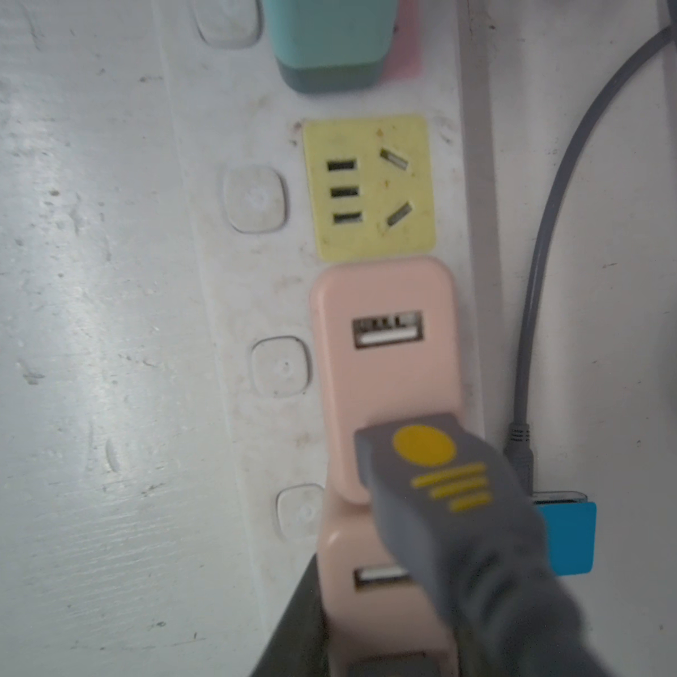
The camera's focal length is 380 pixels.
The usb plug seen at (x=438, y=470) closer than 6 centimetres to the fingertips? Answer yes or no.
yes
